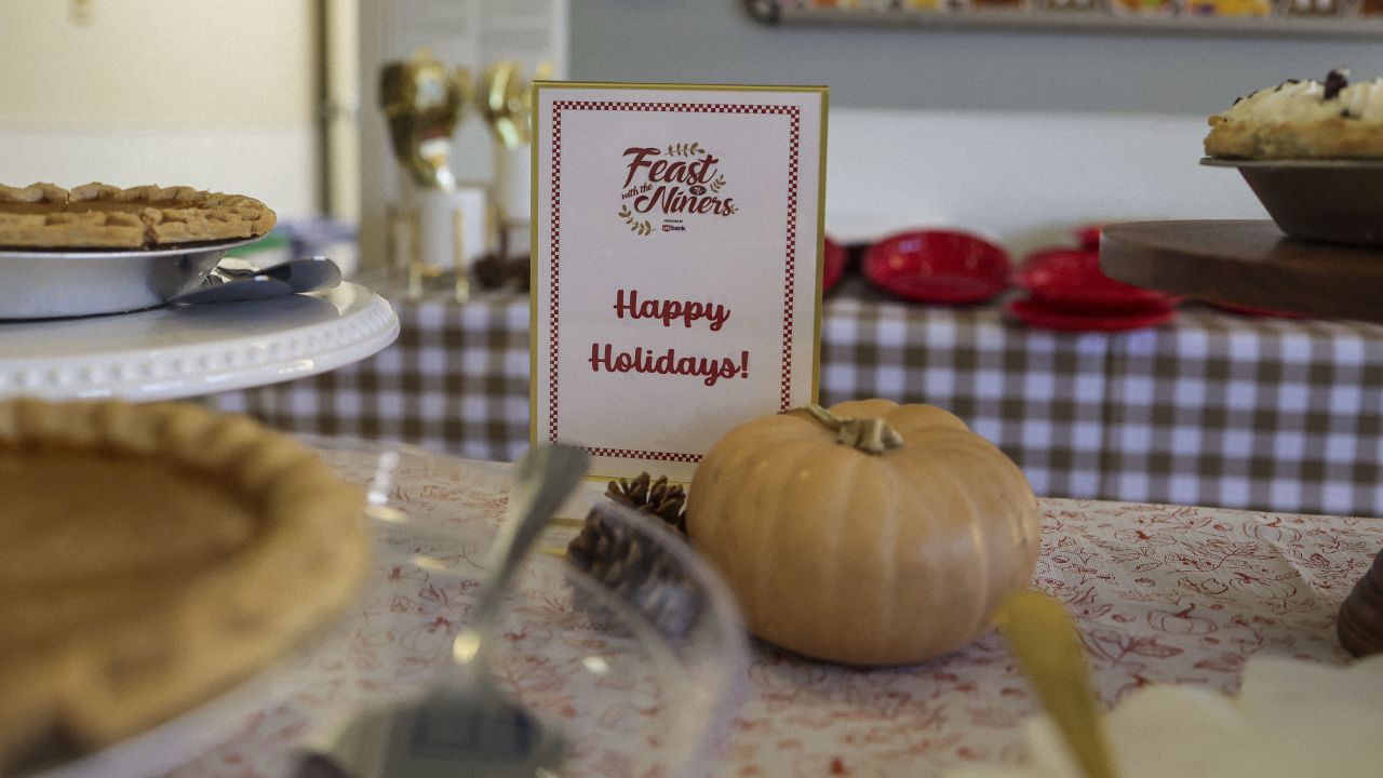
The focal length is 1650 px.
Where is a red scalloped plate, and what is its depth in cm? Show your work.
Location: (1087, 319)
Endpoints: (1004, 309), (1175, 318)
Size in the image = √((1175 − 1004)² + (318 − 309)²) = 171 px
Real size ≈ 22.8 cm
Distance from the camera = focal length × real size / size in the image = 1650 × 22.8 / 171 = 220.0 cm
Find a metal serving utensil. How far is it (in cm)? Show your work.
Location: (263, 281)
Endpoints: (168, 300), (339, 270)
Size in the image = √((339 − 168)² + (300 − 270)²) = 174 px
Real size ≈ 13.2 cm
Distance from the camera = focal length × real size / size in the image = 1650 × 13.2 / 174 = 125.2 cm
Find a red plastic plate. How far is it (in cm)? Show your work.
Location: (1082, 284)
Endpoints: (1018, 269), (1175, 304)
Size in the image = √((1175 − 1018)² + (304 − 269)²) = 161 px
Real size ≈ 21.8 cm
Distance from the camera = focal length × real size / size in the image = 1650 × 21.8 / 161 = 223.4 cm
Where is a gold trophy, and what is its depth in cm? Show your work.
Location: (426, 161)
Endpoints: (420, 50), (457, 299)
Size in the image = √((457 − 420)² + (299 − 50)²) = 252 px
Real size ≈ 37.9 cm
Distance from the camera = focal length × real size / size in the image = 1650 × 37.9 / 252 = 248.2 cm
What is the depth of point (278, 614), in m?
0.85
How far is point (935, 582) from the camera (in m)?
1.08
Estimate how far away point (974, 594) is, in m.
1.08
